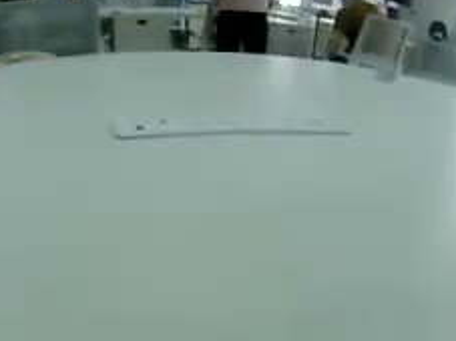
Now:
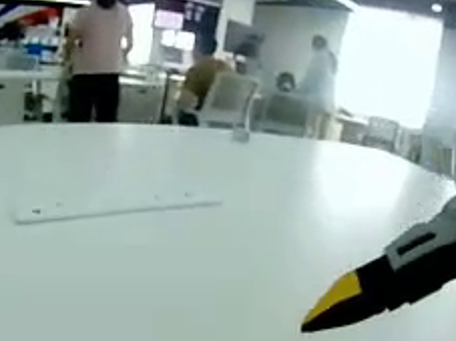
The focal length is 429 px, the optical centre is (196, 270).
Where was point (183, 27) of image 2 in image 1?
out of view
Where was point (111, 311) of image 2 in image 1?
[187, 230]
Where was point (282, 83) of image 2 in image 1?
[433, 32]
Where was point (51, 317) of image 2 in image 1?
[117, 231]
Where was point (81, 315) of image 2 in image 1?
[151, 232]
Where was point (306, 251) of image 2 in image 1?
[435, 193]
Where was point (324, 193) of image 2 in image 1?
out of view
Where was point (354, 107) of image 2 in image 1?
out of view
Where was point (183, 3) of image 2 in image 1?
out of view
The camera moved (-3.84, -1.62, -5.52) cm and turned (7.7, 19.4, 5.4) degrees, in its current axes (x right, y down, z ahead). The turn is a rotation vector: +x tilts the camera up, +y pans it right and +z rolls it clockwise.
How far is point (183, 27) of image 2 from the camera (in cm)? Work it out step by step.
Same point in image 1: out of view, so can't triangulate
Depth by eye ≈ 356.4 cm
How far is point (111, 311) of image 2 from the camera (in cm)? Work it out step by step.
Same point in image 1: (187, 230)
Lens distortion: small
Corrected for the turn = (187, 230) rotated by (-7.7, -19.4, -5.4) degrees = (34, 296)
Shift in x = 34 − 111 = -77 px
Pixels from centre = 34 − 196 = -162 px
Depth = (focal length × move right − pixels from centre × move ahead) / shift = (429 × (-3.84) − (-162) × (-5.52)) / (-77) = (-1647.36 − 894.24) / (-77) = -2541.6 / (-77) = 33.0 cm
